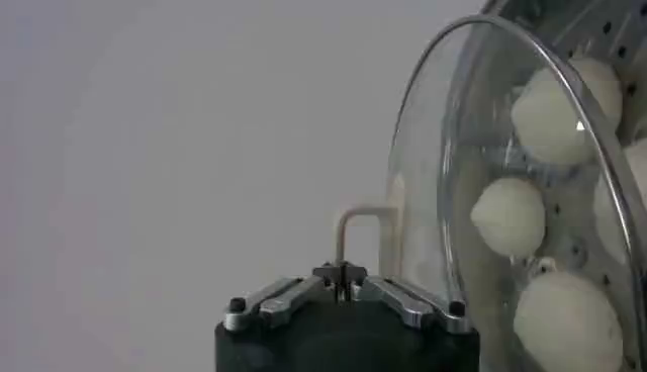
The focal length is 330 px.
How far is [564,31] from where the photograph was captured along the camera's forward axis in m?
0.256

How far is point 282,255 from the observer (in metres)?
0.573

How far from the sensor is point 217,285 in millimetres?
585

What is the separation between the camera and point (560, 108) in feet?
0.711

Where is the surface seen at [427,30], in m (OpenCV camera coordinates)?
(0.165, -0.243, 0.517)

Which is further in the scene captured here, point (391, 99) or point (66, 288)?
point (66, 288)

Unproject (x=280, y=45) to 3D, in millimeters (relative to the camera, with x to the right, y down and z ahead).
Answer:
(-65, -225, 531)

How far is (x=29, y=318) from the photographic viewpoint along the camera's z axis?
0.596 m

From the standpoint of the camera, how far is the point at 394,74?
0.527m

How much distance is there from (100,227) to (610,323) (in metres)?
0.677

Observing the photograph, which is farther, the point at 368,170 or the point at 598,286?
the point at 368,170

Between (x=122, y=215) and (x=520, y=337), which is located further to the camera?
(x=122, y=215)

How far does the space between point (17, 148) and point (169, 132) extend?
0.863ft

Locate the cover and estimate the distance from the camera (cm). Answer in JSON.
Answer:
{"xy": [455, 152], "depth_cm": 36.0}

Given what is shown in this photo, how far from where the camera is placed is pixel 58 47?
1.793 ft

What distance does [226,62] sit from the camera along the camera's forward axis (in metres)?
0.539

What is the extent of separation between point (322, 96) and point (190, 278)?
1.272 feet

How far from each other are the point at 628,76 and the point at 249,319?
26.5cm
